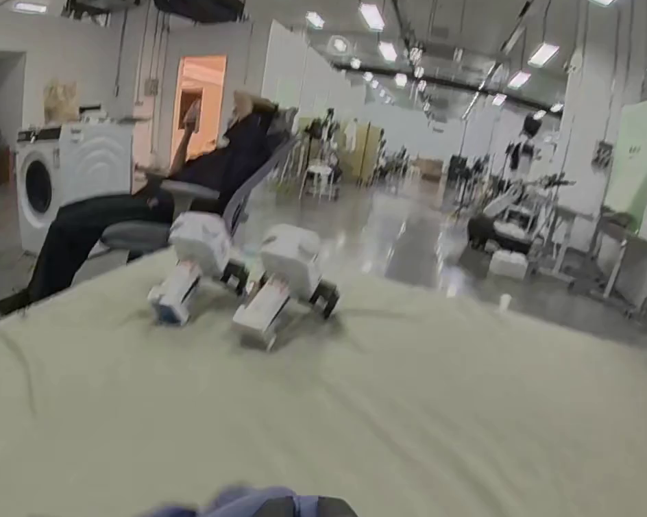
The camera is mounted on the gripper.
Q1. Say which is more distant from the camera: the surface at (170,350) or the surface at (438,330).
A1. surface at (438,330)

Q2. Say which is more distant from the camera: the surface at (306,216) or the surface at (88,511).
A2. surface at (306,216)

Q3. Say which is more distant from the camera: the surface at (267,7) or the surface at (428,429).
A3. surface at (267,7)

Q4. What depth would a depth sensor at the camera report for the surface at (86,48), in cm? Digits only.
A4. 555.6

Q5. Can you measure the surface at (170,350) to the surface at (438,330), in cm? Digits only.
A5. 53.7

